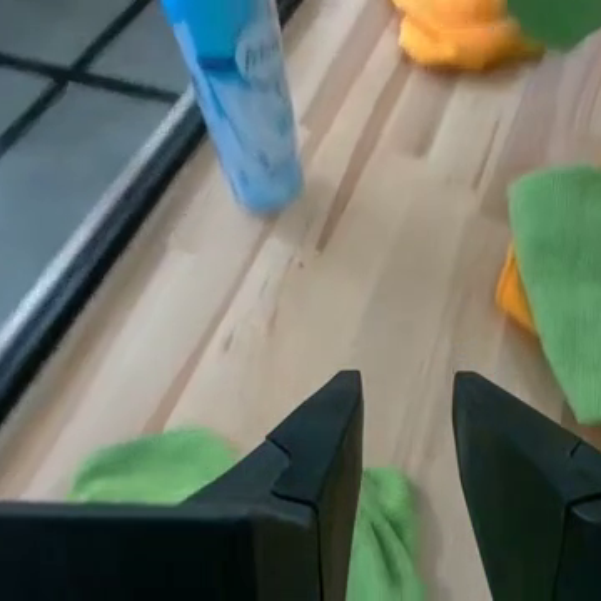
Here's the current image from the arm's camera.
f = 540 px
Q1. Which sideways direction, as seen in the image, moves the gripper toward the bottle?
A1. left

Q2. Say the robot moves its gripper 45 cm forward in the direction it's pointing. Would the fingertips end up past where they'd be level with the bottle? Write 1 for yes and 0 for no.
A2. 1

